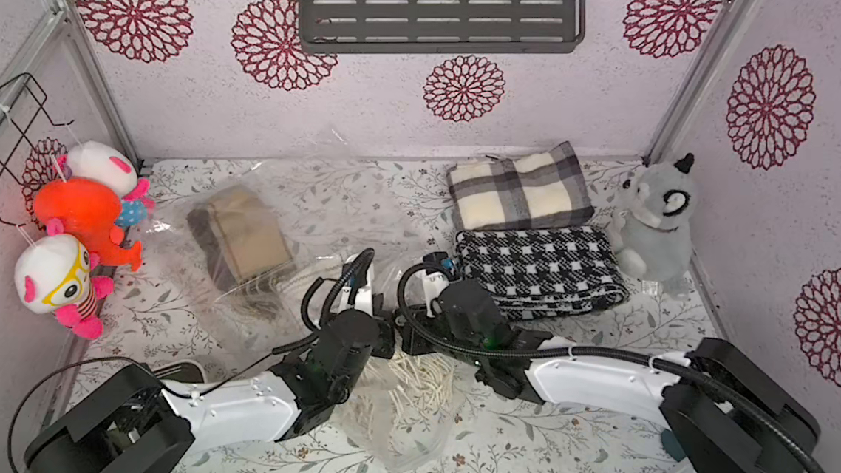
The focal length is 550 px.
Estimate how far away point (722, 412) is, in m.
0.457
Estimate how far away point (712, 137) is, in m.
1.090
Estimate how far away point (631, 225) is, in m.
0.985
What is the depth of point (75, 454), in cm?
45.4
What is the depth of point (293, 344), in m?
0.715
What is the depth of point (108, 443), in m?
0.490
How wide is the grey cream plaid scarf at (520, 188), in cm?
17.3
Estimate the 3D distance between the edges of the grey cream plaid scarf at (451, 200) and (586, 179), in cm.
27.2
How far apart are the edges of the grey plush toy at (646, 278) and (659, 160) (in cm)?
22.0
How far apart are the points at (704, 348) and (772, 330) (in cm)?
56.5
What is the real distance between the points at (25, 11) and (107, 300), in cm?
50.9
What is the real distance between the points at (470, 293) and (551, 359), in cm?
12.3
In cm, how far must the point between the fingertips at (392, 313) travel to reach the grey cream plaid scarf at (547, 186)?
43.8
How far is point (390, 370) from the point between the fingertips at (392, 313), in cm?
9.2
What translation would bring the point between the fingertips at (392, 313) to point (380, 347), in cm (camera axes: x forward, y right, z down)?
-9.9, -2.1, 3.0
